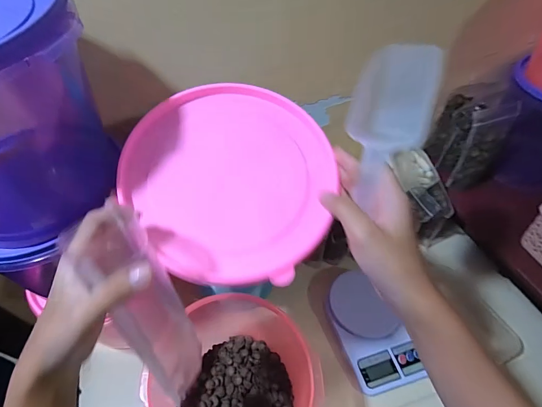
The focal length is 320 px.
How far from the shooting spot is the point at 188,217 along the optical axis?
0.294 meters

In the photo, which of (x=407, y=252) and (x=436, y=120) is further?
(x=436, y=120)

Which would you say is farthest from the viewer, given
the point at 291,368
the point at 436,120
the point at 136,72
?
the point at 436,120

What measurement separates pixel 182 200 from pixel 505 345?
0.615m

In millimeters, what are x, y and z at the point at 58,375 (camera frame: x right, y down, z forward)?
(-140, 114, 196)

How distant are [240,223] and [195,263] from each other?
0.058 metres

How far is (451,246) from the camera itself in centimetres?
71.3

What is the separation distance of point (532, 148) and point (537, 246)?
0.598 ft

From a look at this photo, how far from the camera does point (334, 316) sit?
595mm

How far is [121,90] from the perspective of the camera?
380 millimetres

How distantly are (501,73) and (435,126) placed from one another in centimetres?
13.7

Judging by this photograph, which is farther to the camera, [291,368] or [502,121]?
[502,121]

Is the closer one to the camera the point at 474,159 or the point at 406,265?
the point at 406,265

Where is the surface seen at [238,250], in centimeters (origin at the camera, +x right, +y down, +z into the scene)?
(-3.0, 4.2, 28.4)

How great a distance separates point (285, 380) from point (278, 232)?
0.342 meters

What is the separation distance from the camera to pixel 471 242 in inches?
28.24

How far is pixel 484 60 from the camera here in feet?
2.119

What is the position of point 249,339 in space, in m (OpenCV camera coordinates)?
(-0.039, 0.232, 0.543)

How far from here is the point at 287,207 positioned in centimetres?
30.7

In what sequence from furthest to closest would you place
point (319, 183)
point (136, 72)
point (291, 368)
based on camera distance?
point (291, 368), point (136, 72), point (319, 183)

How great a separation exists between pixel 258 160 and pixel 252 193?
36 millimetres

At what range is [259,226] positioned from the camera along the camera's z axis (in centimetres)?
29.9

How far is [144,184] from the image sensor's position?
0.291m
